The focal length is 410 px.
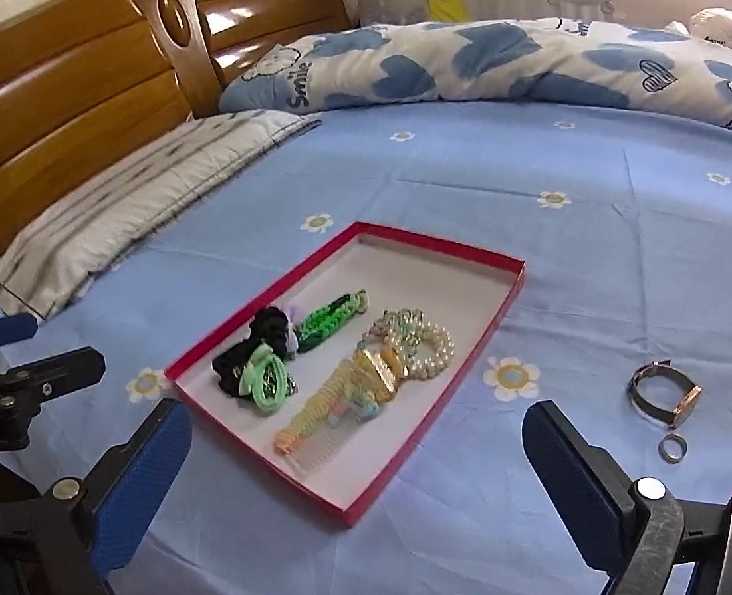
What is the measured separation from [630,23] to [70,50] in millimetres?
1792

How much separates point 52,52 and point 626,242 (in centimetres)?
121.2

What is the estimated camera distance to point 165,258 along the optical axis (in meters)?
0.54

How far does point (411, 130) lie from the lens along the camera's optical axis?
2.477ft

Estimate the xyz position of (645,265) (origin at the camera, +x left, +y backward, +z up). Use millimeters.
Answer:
(-303, -368, 32)

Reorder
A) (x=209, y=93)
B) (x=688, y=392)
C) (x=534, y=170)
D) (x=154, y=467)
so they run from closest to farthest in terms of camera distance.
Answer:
1. (x=154, y=467)
2. (x=688, y=392)
3. (x=534, y=170)
4. (x=209, y=93)

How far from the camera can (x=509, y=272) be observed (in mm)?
390

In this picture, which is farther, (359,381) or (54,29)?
(54,29)

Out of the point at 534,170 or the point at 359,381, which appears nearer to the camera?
the point at 359,381

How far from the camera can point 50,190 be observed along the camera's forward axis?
0.74 m

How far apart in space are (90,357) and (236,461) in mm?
152

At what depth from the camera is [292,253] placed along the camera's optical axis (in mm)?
496

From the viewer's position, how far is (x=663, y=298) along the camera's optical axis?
330 millimetres

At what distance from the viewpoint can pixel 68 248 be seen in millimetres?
514

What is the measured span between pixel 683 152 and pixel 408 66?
2.059ft

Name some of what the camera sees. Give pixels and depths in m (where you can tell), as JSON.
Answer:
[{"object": "pearl bracelet", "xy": [428, 344]}, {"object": "metal watch", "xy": [664, 393], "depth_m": 0.258}, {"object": "translucent yellow comb", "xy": [328, 418], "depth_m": 0.296}, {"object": "small ring", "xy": [671, 448]}]

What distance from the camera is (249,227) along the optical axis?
1.856 ft

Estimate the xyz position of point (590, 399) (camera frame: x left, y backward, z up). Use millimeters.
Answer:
(-172, -274, -79)
